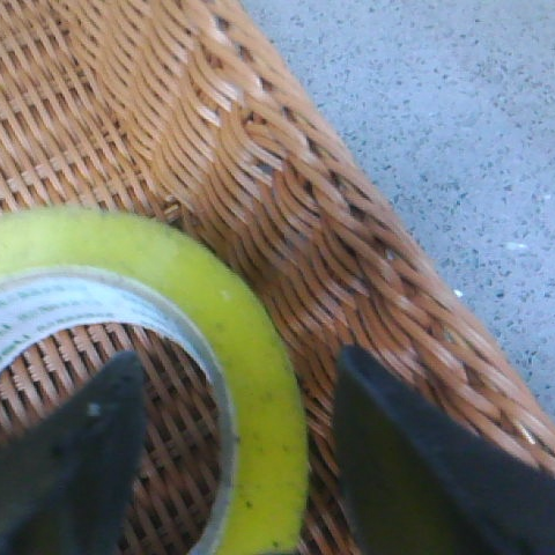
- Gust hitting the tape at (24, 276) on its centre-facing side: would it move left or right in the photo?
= left
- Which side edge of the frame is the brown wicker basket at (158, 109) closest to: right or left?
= left
